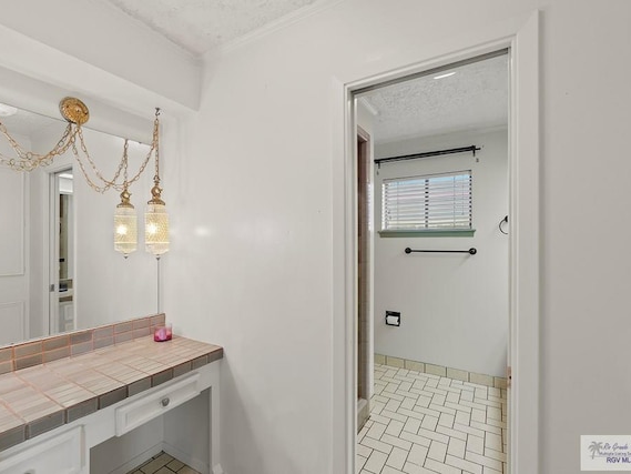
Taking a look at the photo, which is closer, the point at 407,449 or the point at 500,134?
the point at 407,449

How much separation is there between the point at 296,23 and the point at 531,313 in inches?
58.8

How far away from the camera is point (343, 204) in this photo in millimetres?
1270

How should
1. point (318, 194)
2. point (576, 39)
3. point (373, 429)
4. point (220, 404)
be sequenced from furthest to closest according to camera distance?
point (373, 429) > point (220, 404) > point (318, 194) > point (576, 39)

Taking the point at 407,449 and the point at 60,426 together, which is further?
the point at 407,449

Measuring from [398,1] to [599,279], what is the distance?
1167 mm

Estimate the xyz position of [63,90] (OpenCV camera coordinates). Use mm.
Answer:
(-1217, -706, 1425)

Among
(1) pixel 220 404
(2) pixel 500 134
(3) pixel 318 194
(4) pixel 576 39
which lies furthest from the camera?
(2) pixel 500 134

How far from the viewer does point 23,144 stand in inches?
53.2

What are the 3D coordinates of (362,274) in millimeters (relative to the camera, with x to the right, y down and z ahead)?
(357, 292, 2342)

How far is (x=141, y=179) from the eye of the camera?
5.94 ft

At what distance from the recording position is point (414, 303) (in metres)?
2.95

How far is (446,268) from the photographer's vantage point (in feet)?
9.20

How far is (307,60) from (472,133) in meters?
1.91

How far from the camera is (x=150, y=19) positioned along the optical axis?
54.0 inches

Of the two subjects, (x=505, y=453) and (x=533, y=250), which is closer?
(x=533, y=250)

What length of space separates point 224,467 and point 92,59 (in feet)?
6.81

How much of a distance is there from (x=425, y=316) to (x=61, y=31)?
310 centimetres

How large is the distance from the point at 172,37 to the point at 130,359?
5.31ft

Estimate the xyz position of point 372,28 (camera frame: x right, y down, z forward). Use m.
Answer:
(0.22, -0.83, 1.21)

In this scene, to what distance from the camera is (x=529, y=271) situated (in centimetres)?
96

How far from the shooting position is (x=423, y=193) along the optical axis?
293cm

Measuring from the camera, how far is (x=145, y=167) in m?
1.81
